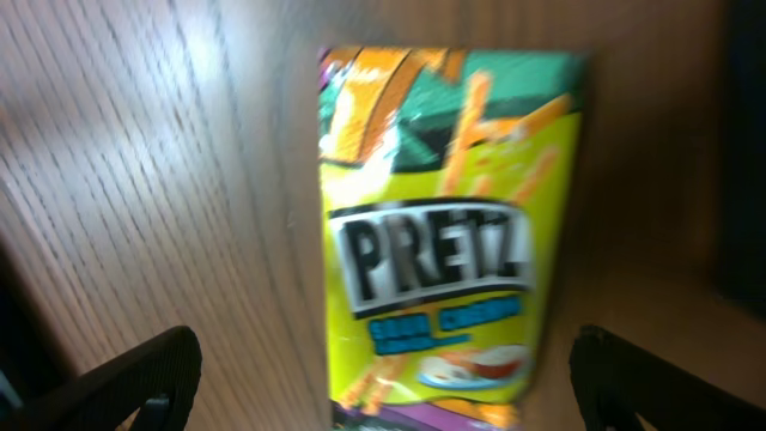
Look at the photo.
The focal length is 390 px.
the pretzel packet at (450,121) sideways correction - right by 1.9 centimeters
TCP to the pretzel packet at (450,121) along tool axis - 3.5 centimeters
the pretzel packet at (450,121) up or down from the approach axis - up
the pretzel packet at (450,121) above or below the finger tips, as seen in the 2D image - above
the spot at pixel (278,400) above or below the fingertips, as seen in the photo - below
